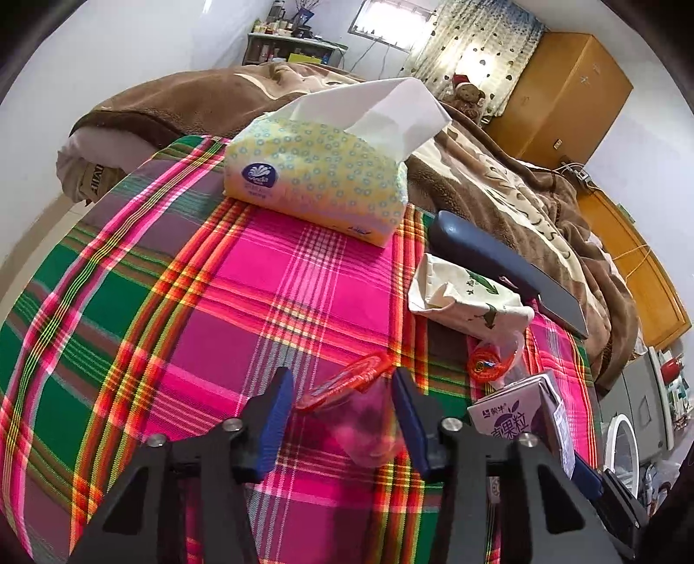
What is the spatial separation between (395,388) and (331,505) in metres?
0.06

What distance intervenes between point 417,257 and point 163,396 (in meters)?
0.20

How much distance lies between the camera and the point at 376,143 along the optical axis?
172 millimetres

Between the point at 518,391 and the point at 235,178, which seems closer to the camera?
the point at 518,391

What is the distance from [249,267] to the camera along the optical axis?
153 millimetres

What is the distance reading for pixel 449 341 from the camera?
0.575 feet

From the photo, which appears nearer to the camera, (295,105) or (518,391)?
(518,391)

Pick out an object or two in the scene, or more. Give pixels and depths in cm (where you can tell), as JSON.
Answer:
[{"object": "tissue pack", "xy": [316, 177], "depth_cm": 16.1}, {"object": "plaid cloth", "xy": [152, 304], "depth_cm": 11.7}, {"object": "red foil lid", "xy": [352, 379]}, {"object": "crumpled white wrapper", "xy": [466, 299]}]

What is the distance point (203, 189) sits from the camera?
0.18 meters

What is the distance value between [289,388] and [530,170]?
1639 millimetres

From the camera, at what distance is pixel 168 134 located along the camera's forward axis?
262 millimetres

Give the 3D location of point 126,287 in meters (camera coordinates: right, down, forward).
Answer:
(-0.124, -0.010, 0.114)

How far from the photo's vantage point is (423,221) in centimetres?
24.9

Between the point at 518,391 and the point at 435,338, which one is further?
the point at 435,338

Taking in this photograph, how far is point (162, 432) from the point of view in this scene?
0.09 meters

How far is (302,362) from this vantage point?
13.2cm

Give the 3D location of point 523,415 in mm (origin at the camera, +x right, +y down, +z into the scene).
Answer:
(94, 58, 108)

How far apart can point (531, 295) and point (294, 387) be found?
0.26 m
